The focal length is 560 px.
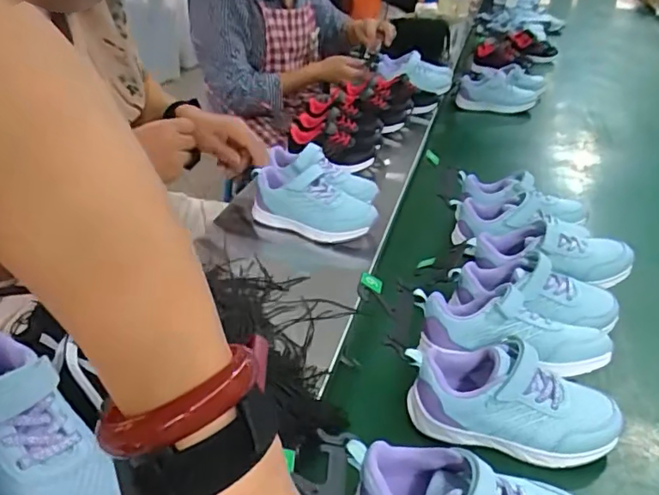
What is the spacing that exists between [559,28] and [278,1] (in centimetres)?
131.1

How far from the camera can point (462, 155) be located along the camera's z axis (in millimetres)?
1211

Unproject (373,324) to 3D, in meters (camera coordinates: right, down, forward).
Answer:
(0.049, 0.086, 0.621)

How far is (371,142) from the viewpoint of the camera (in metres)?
0.918

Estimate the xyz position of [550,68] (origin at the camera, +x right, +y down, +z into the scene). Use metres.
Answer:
(0.661, -0.535, 1.662)

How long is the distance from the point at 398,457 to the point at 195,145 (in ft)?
1.597

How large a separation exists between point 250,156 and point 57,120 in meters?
0.598

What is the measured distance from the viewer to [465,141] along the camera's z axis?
3.973ft

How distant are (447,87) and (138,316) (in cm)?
114.8

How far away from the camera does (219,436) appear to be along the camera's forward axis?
0.219m

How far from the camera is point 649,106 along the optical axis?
1.408 meters

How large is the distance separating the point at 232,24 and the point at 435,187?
0.594 metres

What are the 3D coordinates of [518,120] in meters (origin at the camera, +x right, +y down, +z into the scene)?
(0.401, -0.269, 1.179)

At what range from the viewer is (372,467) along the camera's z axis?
1.304ft

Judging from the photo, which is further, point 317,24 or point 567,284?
point 317,24

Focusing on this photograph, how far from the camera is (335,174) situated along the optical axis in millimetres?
778

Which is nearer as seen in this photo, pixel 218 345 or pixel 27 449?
pixel 218 345

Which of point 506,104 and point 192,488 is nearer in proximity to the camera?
point 192,488

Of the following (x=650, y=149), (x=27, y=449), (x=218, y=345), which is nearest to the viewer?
(x=218, y=345)

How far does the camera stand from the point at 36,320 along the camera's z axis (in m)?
0.456

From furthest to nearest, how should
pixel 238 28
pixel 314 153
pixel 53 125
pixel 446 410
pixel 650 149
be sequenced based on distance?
pixel 650 149
pixel 238 28
pixel 314 153
pixel 446 410
pixel 53 125

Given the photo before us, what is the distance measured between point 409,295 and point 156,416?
0.374 metres

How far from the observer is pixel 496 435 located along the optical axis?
0.474 metres
